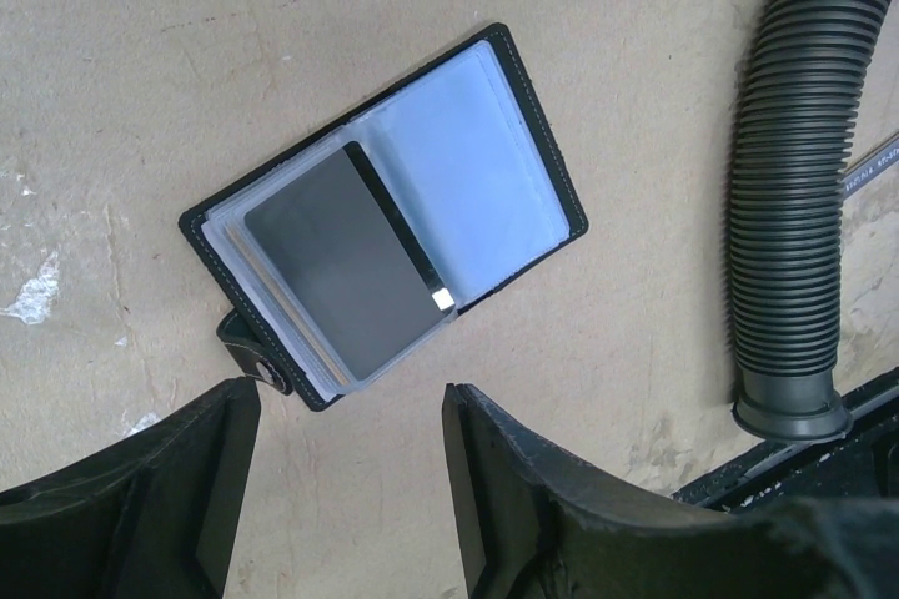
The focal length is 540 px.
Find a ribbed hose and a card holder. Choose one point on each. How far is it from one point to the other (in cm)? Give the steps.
Ribbed hose: pixel (815, 43), depth ≈ 24.1 cm
Card holder: pixel (367, 236), depth ≈ 22.0 cm
Difference across the image ≈ 22.2 cm
Depth difference = 24.1 - 22.0 = 2.1 cm
Total distance = sqrt(difference across the image^2 + depth difference^2) = sqrt(22.2^2 + 2.1^2) = 22.3 cm
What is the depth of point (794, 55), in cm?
24.6
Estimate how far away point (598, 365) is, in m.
0.293
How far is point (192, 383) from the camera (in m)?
0.228
